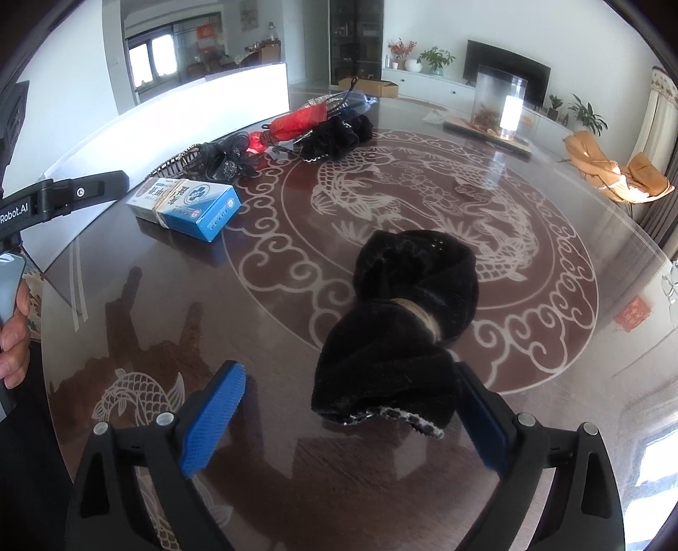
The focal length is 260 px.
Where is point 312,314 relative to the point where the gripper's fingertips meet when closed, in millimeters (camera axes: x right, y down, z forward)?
(-18, -24, 8)

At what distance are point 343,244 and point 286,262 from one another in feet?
0.13

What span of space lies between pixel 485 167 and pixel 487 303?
21.2 cm

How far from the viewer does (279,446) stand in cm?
9.7

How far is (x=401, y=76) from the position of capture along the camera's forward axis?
213.1 centimetres

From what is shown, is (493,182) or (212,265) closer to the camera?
(212,265)

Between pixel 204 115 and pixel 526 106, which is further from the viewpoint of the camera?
pixel 526 106

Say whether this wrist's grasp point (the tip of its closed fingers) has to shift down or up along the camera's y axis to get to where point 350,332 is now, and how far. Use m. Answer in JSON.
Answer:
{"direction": "up", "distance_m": 0.022}

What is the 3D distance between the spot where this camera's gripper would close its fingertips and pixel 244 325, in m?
0.06

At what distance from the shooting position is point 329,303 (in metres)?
0.14

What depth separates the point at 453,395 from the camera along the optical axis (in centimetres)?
7.7

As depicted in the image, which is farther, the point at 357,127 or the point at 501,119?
the point at 501,119

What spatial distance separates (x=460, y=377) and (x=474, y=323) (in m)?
0.05

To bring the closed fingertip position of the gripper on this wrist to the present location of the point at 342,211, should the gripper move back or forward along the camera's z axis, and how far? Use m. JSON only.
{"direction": "forward", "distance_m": 0.061}

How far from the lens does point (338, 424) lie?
0.10 metres

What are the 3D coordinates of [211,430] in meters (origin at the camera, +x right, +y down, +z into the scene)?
(-0.045, 0.047, 0.071)

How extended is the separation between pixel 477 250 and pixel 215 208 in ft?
0.62

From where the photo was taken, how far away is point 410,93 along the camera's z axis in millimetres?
2217

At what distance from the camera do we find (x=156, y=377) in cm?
11.1

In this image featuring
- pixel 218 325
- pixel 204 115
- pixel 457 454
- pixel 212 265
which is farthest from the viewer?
pixel 204 115

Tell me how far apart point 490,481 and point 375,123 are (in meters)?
0.42

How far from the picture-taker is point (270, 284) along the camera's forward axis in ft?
0.49

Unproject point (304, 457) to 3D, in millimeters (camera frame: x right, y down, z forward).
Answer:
(-17, 71, 94)

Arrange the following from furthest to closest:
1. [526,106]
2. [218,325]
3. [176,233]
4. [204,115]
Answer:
[526,106] → [204,115] → [176,233] → [218,325]

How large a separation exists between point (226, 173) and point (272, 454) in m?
0.22

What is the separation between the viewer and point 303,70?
3.25 m

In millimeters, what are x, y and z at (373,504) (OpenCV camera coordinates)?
(13, 89, 81)
